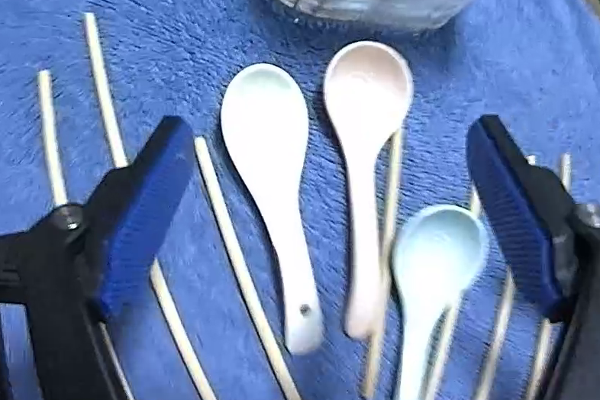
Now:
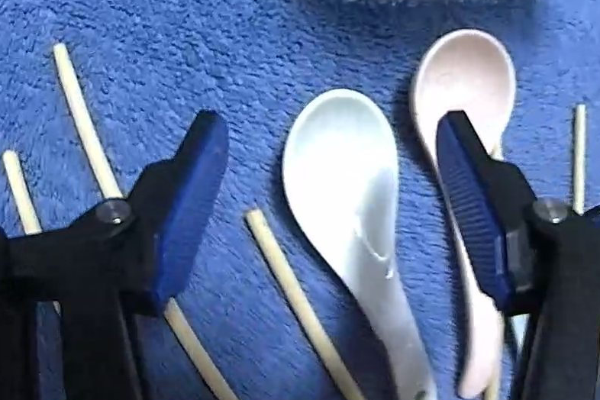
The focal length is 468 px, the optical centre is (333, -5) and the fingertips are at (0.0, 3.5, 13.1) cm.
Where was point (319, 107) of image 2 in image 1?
[251, 73]
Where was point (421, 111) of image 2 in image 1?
[329, 96]
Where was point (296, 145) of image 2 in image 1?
[233, 96]
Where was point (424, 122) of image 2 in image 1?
[332, 105]
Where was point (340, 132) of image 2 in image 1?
[266, 94]
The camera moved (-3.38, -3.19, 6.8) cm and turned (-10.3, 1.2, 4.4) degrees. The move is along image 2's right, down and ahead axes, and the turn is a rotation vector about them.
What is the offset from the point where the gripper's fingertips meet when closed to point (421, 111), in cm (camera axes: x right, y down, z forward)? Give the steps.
Match in image 1: (329, 96)
Lens distortion: small
Corrected for the turn = (329, 96) rotated by (10.3, -1.2, -4.4) degrees = (324, 11)
Disparity in y = 11 - 111 = -100 px
Pixels from centre = 11 - (-5) = 16 px
Depth = (focal length * move down - pixels from centre * move ahead) / disparity = (468 * (-3.19) - 16 * 6.8) / (-100) = (-1492.92 - 108.8) / (-100) = -1601.72 / (-100) = 16.0 cm
Right of the camera: about 3.1 cm
Down from the camera: about 4.1 cm
Offset = (right, down, depth) - fingertips = (3.1, 4.1, 16.0) - (0.0, 3.5, 13.1) = (3.1, 0.6, 2.9) cm
Between the fingers? no
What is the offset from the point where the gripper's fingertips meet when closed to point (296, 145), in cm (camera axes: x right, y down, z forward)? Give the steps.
Match in image 1: (233, 96)
Lens distortion: small
Corrected for the turn = (233, 96) rotated by (10.3, -1.2, -4.4) degrees = (230, 18)
Disparity in y = 18 - 145 = -127 px
Pixels from centre = 18 - (-5) = 23 px
Depth = (focal length * move down - pixels from centre * move ahead) / disparity = (468 * (-3.19) - 23 * 6.8) / (-127) = (-1492.92 - 156.4) / (-127) = -1649.32 / (-127) = 13.0 cm
Right of the camera: about -1.1 cm
Down from the camera: about 4.3 cm
Offset = (right, down, depth) - fingertips = (-1.1, 4.3, 13.0) - (0.0, 3.5, 13.1) = (-1.1, 0.8, -0.1) cm
Between the fingers? yes
